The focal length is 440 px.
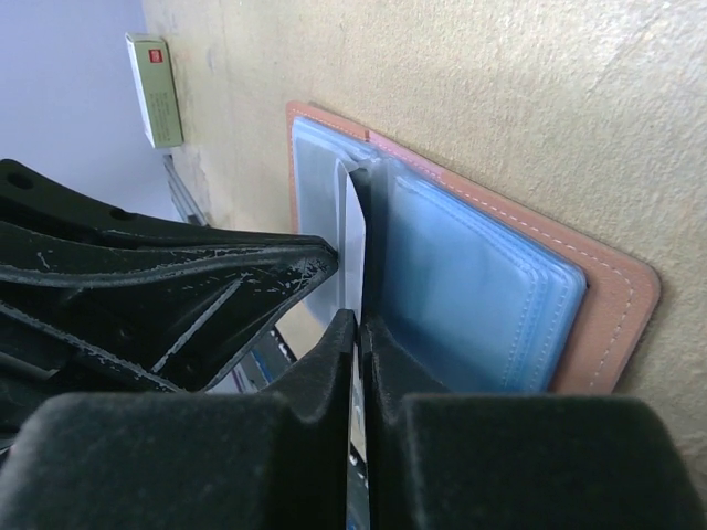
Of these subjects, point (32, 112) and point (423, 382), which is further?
point (32, 112)

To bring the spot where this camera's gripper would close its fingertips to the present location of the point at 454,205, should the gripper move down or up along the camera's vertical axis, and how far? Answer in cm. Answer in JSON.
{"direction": "up", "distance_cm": 3.3}

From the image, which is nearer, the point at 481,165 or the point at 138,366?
the point at 481,165

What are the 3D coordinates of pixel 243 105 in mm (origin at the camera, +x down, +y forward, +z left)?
(-103, 269, 73)

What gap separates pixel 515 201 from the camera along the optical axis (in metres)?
0.10

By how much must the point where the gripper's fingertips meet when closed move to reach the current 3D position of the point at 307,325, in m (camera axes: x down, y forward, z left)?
(0.017, 0.113, 0.031)

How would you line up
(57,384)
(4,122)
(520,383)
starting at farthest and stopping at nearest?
(4,122)
(57,384)
(520,383)

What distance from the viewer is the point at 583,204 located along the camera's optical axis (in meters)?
0.09

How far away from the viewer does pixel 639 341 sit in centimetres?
8.2

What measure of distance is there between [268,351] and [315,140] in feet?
0.72

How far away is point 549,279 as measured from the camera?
9.0cm

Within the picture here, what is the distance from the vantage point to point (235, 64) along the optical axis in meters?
0.26

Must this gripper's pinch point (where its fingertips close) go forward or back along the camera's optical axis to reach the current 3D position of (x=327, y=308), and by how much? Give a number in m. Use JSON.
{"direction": "forward", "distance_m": 0.051}

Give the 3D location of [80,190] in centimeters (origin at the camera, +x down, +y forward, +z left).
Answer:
(-12.0, 64.1, 42.0)

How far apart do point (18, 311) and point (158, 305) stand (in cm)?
4.1

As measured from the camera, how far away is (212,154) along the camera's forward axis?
0.39 meters

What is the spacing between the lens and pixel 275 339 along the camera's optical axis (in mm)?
330

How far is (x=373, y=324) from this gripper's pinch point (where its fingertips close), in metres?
0.03

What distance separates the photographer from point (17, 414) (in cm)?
15.7

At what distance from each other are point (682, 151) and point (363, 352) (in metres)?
0.07

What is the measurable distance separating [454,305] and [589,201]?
0.156 ft

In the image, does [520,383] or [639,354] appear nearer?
[639,354]

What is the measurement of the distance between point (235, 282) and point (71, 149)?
1.982 feet

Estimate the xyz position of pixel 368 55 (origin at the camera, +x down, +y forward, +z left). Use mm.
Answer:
(-69, 138, -2)

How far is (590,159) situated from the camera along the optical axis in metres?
0.08

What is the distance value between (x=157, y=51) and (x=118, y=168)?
10.44 inches

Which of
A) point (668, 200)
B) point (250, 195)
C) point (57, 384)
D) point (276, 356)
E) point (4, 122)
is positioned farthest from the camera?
point (4, 122)
